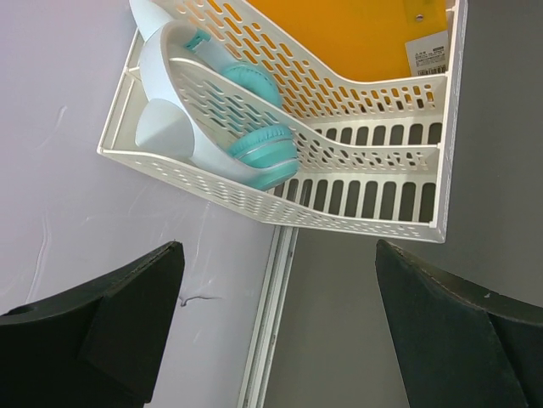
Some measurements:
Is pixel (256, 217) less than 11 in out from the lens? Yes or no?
no
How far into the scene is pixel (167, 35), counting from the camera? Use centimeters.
The camera is 28.9 cm from pixel (167, 35).
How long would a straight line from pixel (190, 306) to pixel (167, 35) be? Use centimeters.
30.8 cm
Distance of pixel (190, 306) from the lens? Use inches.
Estimated at 16.6 in.
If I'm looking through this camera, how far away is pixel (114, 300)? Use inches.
Its depth is about 3.5 in.
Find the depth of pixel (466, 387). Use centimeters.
Around 7.6 cm.
